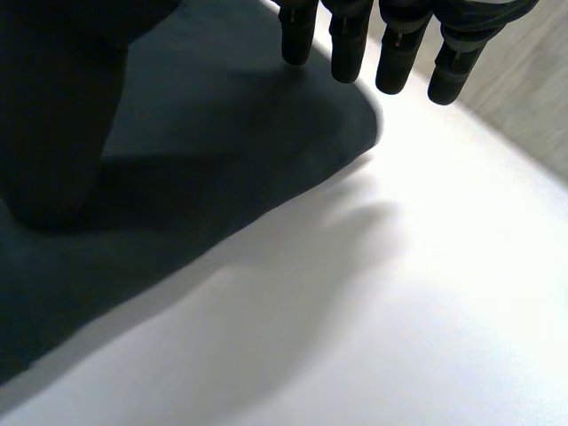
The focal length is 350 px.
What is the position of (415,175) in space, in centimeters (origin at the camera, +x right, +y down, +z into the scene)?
(10.2, -2.6, 26.5)

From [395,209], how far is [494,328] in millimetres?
82

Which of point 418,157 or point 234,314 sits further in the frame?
point 418,157

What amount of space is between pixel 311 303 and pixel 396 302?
0.148 ft

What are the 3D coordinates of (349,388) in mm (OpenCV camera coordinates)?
(24, 62, 122)

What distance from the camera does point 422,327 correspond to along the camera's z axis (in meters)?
0.156

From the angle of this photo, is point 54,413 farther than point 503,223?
No

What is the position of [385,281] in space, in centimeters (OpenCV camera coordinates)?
(5.0, 3.4, 16.7)

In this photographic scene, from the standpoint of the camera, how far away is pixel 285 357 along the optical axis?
4.77 inches

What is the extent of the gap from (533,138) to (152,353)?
58.5cm

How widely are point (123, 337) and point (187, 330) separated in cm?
2.0

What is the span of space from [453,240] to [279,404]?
0.160m

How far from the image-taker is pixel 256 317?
0.128 metres

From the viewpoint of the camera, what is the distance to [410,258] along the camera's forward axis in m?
0.188

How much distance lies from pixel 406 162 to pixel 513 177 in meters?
0.164

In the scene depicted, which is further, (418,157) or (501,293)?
(418,157)

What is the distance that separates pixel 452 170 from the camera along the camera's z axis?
0.989 ft

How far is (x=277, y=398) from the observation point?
0.361ft

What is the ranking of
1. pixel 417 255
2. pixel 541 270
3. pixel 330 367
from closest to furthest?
pixel 330 367 < pixel 417 255 < pixel 541 270

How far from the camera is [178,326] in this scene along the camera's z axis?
11.6 cm

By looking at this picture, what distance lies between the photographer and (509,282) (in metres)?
0.209

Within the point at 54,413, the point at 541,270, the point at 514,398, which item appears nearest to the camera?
the point at 54,413

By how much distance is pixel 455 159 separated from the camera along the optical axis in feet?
1.067
